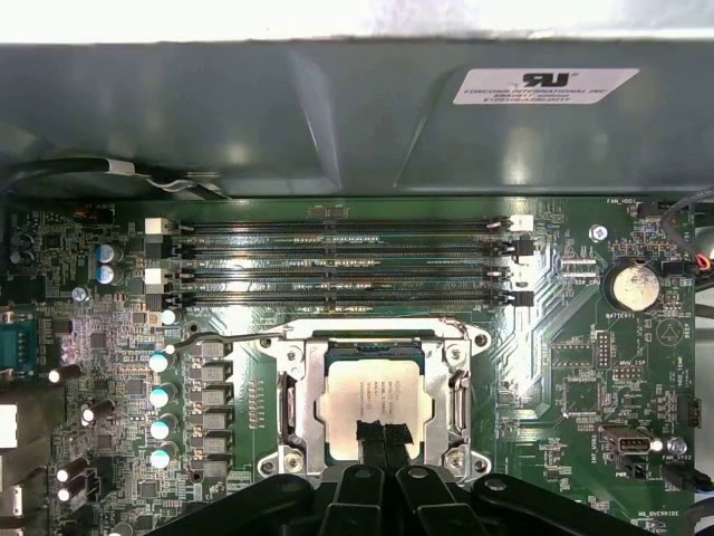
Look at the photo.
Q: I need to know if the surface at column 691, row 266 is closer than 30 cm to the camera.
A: Yes
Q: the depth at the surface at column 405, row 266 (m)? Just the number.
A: 0.195
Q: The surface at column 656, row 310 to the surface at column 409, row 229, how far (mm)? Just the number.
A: 117
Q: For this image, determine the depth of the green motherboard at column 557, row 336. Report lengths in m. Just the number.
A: 0.196
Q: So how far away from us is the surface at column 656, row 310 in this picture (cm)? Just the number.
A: 19.6
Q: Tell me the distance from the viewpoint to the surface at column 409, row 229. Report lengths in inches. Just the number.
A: 7.7
